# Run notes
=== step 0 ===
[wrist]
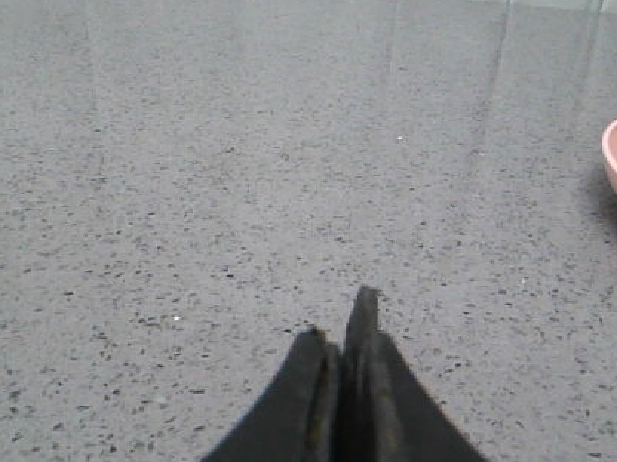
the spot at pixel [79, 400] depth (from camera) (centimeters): 20.7
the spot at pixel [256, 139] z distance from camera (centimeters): 37.8
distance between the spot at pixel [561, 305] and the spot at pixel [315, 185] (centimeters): 12.5
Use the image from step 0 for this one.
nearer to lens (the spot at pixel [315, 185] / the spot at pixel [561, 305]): spot at pixel [561, 305]
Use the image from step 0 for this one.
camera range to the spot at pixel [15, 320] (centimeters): 23.7
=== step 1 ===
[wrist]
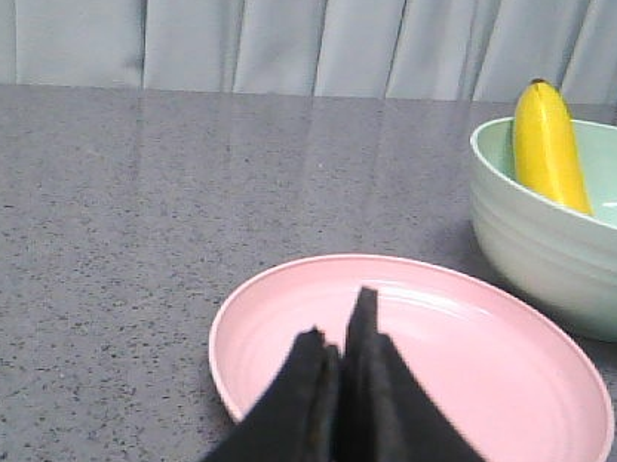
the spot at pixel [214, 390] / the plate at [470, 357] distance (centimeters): 14.1
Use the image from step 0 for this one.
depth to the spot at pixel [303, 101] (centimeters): 43.5
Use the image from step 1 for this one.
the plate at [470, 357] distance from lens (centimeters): 39.7
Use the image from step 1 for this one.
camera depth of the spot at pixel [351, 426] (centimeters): 10.7
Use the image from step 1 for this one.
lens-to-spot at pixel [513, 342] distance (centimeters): 40.5
